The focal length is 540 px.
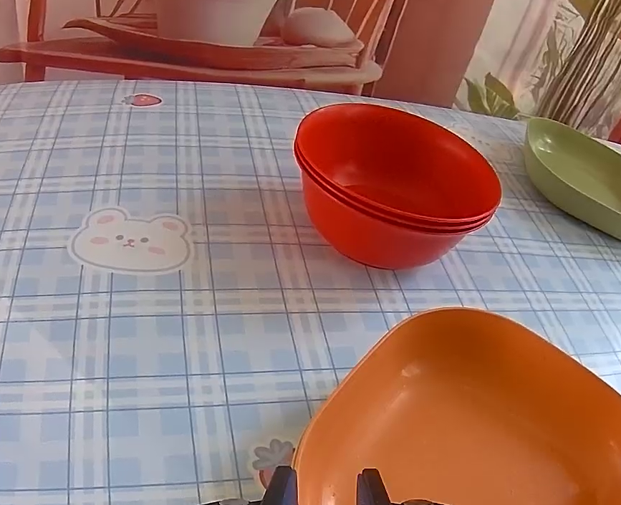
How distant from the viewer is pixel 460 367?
0.227m

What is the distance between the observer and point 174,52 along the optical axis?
1.904ft

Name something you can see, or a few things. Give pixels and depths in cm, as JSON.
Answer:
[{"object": "worktop", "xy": [48, 313], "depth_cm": 23.5}, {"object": "orange plate", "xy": [485, 442], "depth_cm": 21.0}, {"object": "single green plate", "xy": [592, 180], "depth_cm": 47.2}]

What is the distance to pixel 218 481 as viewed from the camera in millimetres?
193

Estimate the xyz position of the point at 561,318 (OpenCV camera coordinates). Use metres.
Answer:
(0.158, 0.037, 0.311)

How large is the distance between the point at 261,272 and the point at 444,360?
108 mm

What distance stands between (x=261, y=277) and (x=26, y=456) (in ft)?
0.486

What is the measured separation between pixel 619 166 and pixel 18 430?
0.541 m

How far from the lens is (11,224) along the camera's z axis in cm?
27.5

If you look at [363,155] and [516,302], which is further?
[363,155]

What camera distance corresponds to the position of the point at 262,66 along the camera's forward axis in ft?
2.008

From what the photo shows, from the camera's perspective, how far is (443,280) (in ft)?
1.021

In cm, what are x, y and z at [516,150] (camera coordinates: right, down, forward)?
(19.4, -10.3, 48.2)

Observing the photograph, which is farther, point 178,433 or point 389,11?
point 389,11

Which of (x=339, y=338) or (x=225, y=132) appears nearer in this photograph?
(x=339, y=338)

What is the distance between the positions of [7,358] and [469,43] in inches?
25.22

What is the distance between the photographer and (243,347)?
0.802ft

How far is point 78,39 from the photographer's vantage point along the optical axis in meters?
0.547
